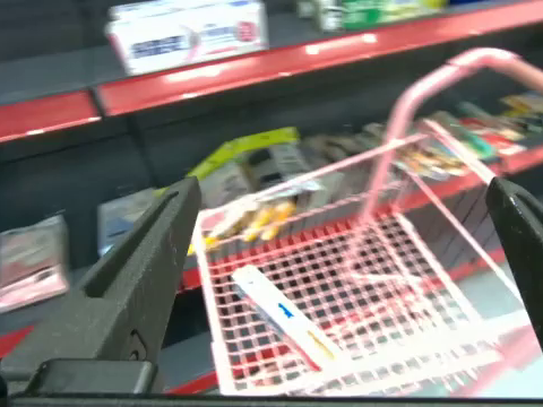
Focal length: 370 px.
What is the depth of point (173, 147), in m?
0.887
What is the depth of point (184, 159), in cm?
91.7
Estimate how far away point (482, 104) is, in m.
1.135
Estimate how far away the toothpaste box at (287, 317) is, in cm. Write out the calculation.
True size ≈ 4.0 cm
Opposite edges: (276, 329), (297, 308)
Size in the image = √((297 − 276)² + (329 − 308)²) = 30 px
Depth = focal length × true size ÷ size in the image = 370 × 4.0 ÷ 30 = 49.3 cm
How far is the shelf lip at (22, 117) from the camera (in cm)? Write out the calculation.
True size ≈ 4.2 cm
Opposite edges: (20, 101), (26, 136)
Size in the image = √((26 − 20)² + (136 − 101)²) = 36 px
Depth = focal length × true size ÷ size in the image = 370 × 4.2 ÷ 36 = 43.2 cm
